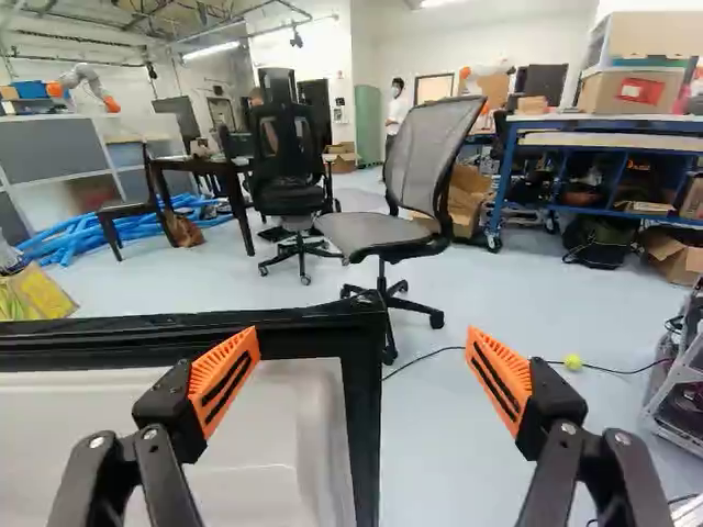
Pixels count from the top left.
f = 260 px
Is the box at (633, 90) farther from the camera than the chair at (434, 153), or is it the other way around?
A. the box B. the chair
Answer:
A. the box
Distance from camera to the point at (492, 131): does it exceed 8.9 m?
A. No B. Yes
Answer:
A. No
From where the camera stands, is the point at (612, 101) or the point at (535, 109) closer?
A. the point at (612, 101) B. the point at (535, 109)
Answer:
A. the point at (612, 101)
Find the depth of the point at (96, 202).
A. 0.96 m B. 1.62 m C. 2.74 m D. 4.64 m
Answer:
C. 2.74 m
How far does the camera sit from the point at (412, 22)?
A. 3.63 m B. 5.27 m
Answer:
B. 5.27 m
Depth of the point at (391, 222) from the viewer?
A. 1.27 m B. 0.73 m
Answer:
A. 1.27 m
